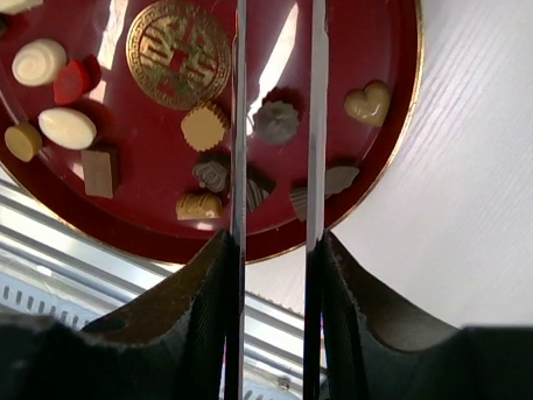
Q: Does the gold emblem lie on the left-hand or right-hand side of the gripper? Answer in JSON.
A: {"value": "left"}
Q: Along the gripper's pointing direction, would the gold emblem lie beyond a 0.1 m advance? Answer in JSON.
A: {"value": true}
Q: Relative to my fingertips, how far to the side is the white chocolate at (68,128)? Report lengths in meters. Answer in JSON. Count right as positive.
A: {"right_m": -0.145}
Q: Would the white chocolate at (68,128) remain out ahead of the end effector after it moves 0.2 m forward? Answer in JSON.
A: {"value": false}
